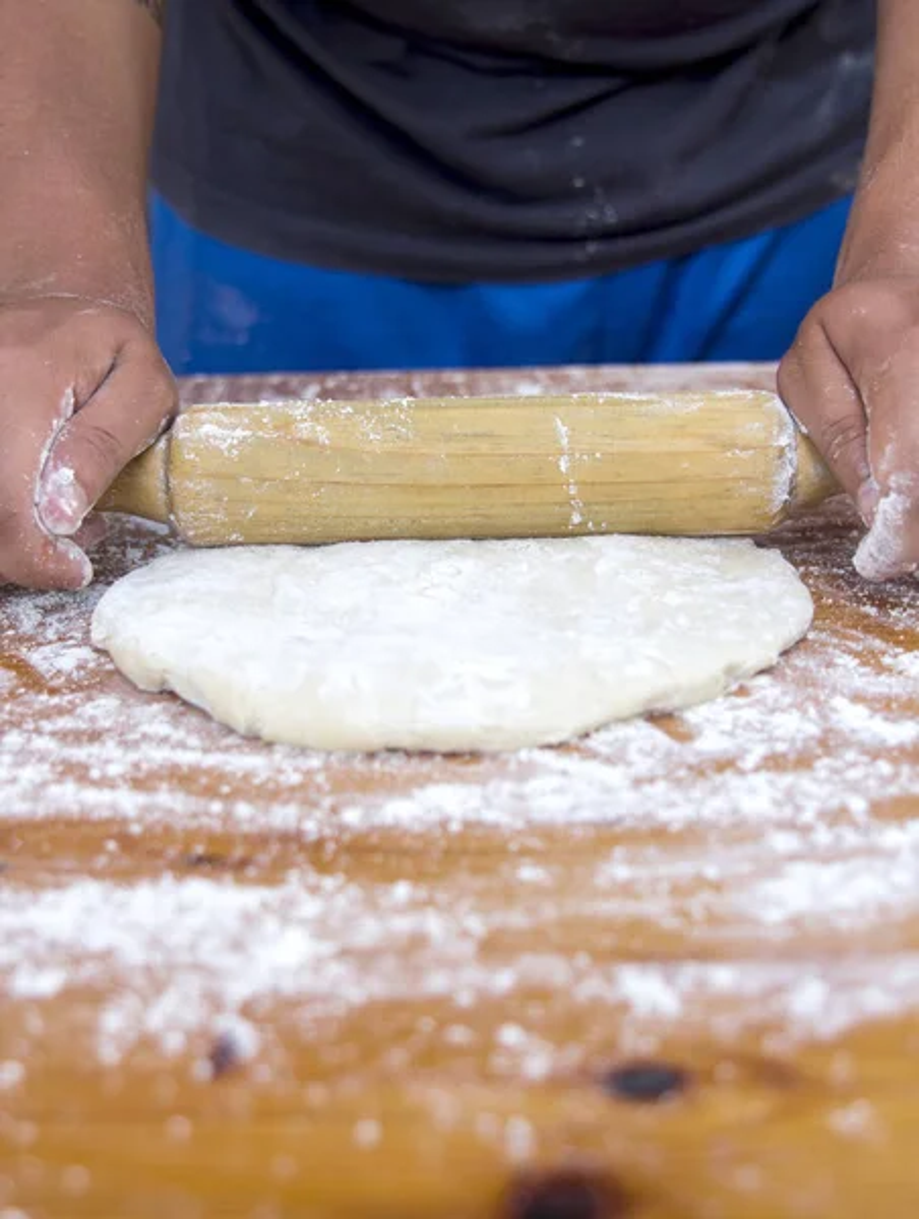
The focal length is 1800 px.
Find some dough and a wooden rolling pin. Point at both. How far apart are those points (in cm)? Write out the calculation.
Dough: pixel (448, 634), depth ≈ 62.7 cm
Wooden rolling pin: pixel (474, 470), depth ≈ 68.8 cm
Offset across the image ≈ 6.3 cm
Depth offset = 68.8 - 62.7 = 6.1 cm
Distance = √(offset across the image² + depth offset²) = √(6.3² + 6.1²) = 8.8 cm
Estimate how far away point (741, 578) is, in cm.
68.0
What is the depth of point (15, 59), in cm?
80.5
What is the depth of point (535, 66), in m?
0.910
